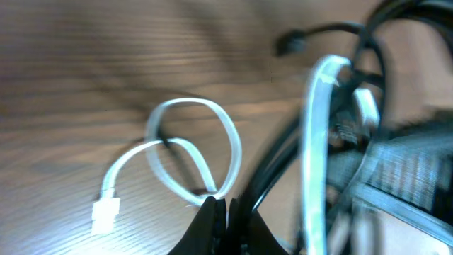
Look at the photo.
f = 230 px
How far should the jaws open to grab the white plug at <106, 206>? about 1.7 cm
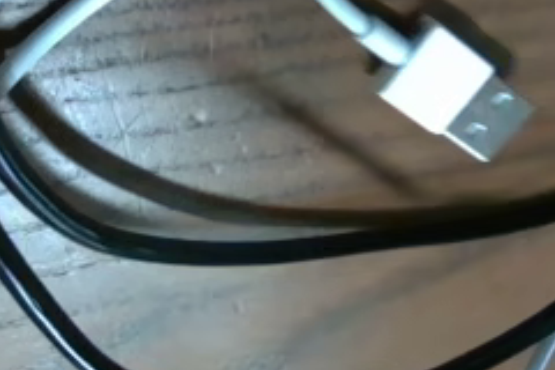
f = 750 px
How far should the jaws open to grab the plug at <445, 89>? about 1.4 cm
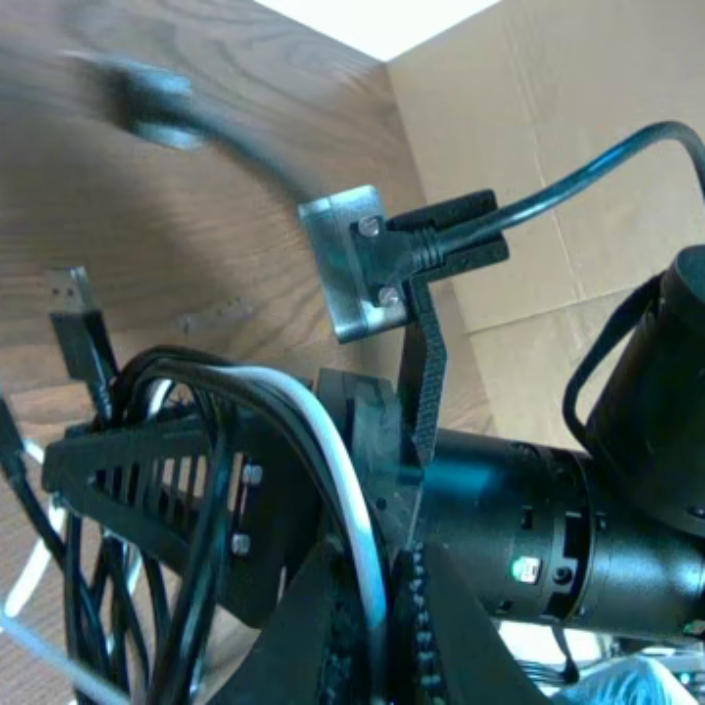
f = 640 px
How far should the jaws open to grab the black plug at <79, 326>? about 1.5 cm
